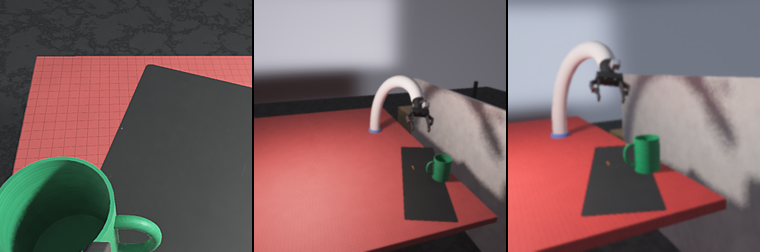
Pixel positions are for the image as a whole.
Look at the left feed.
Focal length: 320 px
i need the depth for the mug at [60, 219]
0.340 m
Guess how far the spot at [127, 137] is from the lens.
0.407 m
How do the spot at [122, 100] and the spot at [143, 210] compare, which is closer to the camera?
the spot at [143, 210]
